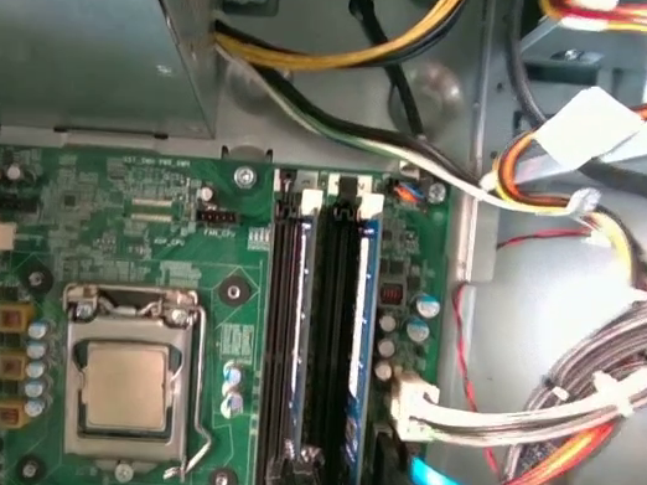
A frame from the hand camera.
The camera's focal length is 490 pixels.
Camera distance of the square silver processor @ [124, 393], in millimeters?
Its depth is about 185 millimeters.
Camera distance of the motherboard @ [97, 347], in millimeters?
Its depth is about 184 millimeters.
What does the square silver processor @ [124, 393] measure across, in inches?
Somewhere near 1.2 inches.
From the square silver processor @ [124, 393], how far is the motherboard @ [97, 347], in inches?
It's about 0.8 inches.
